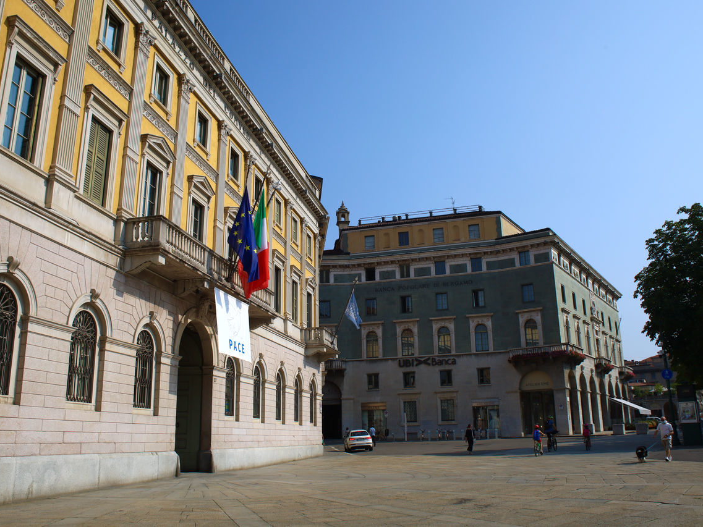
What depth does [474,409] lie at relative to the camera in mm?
55703

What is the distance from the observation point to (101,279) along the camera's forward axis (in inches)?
617

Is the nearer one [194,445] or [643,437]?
[194,445]

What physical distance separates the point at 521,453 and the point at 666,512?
2346cm

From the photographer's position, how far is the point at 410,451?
1513 inches

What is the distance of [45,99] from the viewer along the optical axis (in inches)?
566

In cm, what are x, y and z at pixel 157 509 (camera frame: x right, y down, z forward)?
(-348, 443, 1080)

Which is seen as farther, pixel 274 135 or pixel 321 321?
pixel 321 321

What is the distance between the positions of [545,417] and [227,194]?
4045 centimetres

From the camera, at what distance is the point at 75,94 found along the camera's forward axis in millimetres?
15406

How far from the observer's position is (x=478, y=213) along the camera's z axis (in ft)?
202

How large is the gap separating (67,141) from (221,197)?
888 cm

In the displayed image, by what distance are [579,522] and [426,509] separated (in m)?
2.75

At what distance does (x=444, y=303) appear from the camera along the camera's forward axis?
59.1 m

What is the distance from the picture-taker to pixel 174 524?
919cm

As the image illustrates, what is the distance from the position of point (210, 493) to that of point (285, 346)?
1576cm

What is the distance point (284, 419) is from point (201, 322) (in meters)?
9.99

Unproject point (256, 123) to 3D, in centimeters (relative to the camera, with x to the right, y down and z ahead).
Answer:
(-434, -644, 2757)

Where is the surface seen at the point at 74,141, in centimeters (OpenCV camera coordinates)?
(-707, -313, 1530)

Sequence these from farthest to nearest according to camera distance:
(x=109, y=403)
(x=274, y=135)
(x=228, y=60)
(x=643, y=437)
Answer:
(x=643, y=437) > (x=274, y=135) > (x=228, y=60) > (x=109, y=403)

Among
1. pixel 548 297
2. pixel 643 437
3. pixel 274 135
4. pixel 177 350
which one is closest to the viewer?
pixel 177 350

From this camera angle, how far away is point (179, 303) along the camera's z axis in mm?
19666
